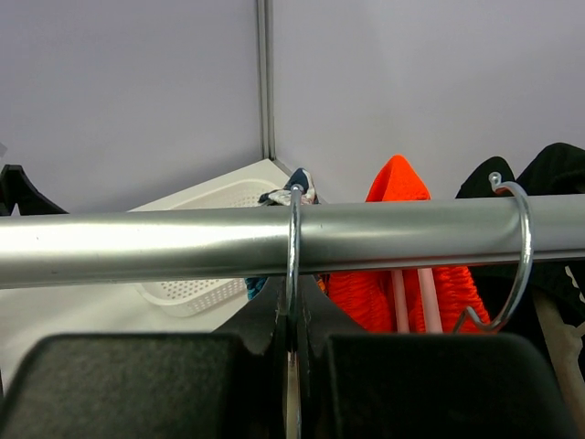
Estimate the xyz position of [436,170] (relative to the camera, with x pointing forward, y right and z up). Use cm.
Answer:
(60.1, 23.6, 8.9)

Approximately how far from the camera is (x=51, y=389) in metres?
0.031

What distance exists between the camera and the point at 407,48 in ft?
1.815

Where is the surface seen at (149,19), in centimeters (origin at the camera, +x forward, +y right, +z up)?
(69.0, -28.6, 39.7)

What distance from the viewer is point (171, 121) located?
0.841m

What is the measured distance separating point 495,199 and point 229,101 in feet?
2.897

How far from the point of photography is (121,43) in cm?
68.6

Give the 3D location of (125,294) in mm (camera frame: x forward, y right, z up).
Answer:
(702, -336, -141)

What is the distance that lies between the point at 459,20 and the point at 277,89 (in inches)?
20.30

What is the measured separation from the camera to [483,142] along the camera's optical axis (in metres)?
0.511

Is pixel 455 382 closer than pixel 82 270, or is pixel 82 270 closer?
pixel 455 382

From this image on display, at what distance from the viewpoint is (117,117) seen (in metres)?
0.766

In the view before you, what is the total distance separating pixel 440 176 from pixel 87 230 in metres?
0.590

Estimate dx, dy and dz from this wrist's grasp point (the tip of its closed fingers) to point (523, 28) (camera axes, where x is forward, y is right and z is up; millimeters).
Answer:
(266, 268, 248)

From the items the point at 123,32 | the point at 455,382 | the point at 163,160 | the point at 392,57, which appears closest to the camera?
the point at 455,382

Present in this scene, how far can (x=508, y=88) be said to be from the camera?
0.454m

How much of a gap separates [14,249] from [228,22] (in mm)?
825

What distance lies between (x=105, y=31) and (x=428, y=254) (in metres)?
0.776

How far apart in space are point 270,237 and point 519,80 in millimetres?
481

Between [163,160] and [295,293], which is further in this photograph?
[163,160]

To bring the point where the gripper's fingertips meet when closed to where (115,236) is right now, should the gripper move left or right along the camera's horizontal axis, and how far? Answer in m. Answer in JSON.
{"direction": "left", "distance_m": 0.047}

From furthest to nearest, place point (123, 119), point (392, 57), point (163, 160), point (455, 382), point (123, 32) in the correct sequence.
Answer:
1. point (163, 160)
2. point (123, 119)
3. point (123, 32)
4. point (392, 57)
5. point (455, 382)

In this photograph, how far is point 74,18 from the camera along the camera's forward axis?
623 millimetres

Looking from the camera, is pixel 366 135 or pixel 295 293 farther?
pixel 366 135

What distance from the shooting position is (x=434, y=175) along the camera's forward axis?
1.997ft

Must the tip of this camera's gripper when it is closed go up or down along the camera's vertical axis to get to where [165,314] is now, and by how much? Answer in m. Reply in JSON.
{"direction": "down", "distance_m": 0.152}

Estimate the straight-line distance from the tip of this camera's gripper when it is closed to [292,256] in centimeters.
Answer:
5.6
